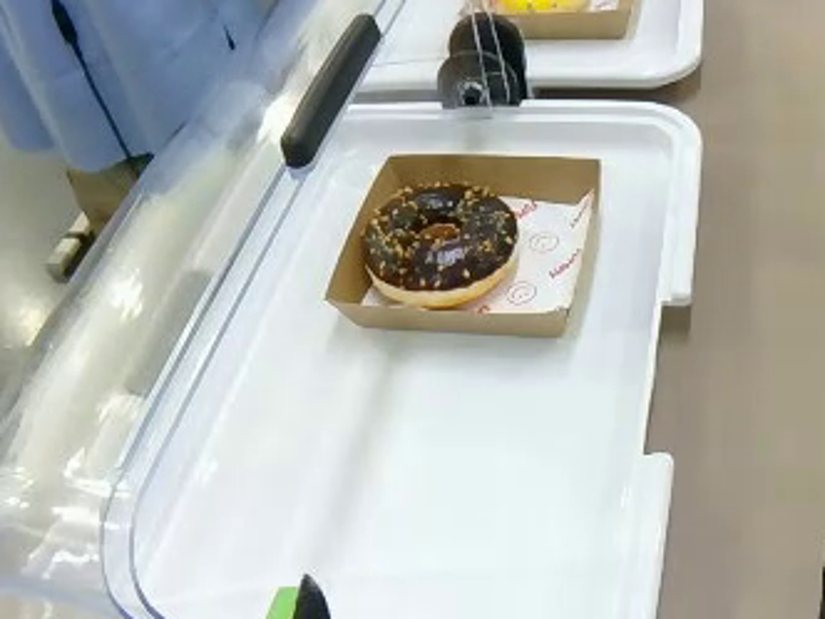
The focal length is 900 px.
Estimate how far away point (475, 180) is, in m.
0.574
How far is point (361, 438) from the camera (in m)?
0.472
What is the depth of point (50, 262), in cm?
198.4
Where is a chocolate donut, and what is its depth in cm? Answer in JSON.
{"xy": [443, 239], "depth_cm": 52.5}
